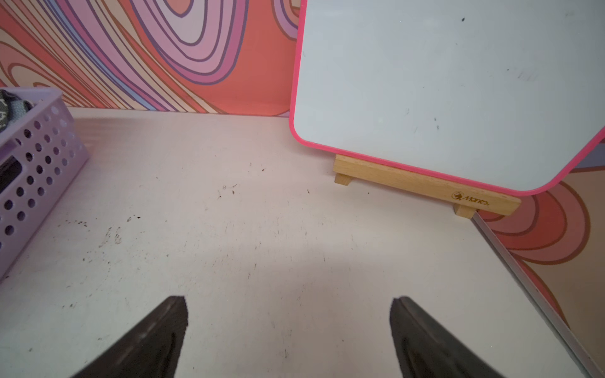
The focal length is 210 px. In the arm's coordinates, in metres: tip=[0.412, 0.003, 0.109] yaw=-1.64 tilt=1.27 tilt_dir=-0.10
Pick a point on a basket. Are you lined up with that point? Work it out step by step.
Basket: at (43, 150)
Where the gripper would land if lowered vertically: (282, 358)
Error right in the image ≈ -0.255 m
Error up in the image ≈ 0.144 m
Image right, in the arm's axes = (cos(yaw), sin(yaw)) = (cos(-1.64), sin(-1.64)) = (-0.069, -0.998)
Image up, in the arm's axes = (-sin(yaw), cos(yaw)) = (0.998, -0.069)
Move = error right × image right + error up × image up = -0.255 × (-0.069, -0.998) + 0.144 × (0.998, -0.069) = (0.161, 0.245) m
Goal = tip + move = (0.412, 0.003) + (0.161, 0.245) = (0.573, 0.248) m
Length of the move = √(0.161² + 0.245²) = 0.293 m
Lined up (within 0.02 m)? 0.293 ≥ 0.02, so no
